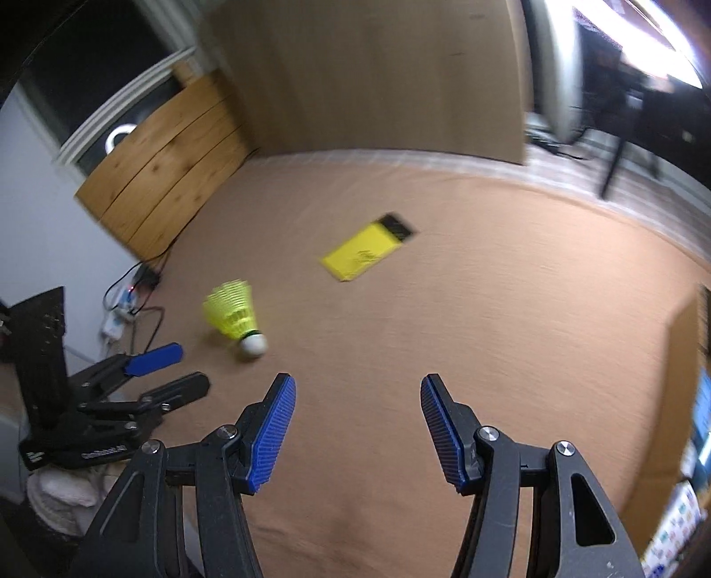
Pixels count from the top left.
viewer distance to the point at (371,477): 0.181 metres
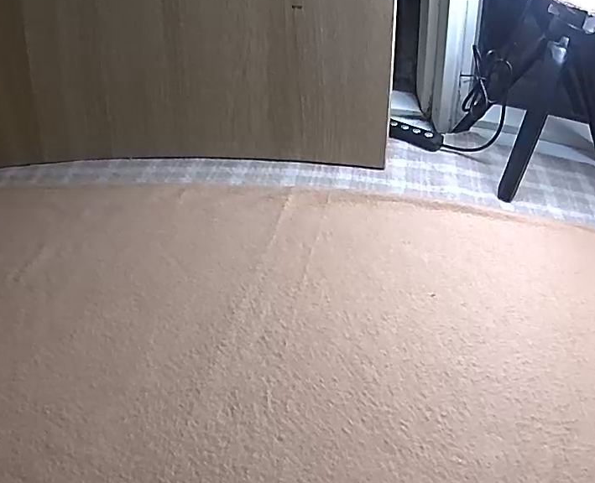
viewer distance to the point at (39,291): 0.374 metres
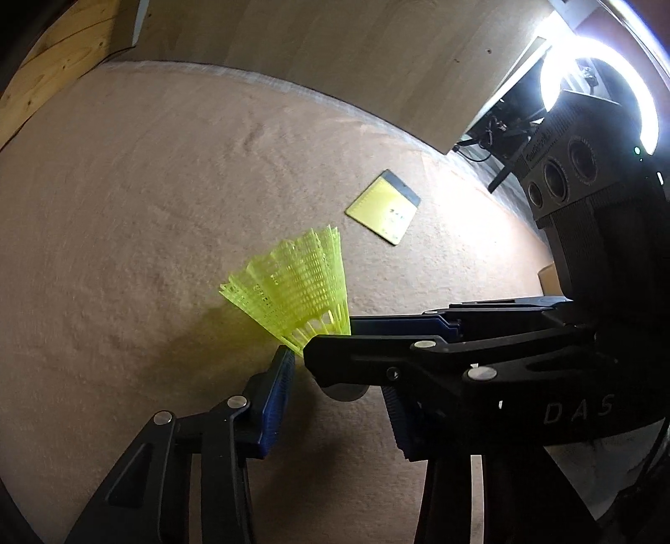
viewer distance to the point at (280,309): 0.100 metres
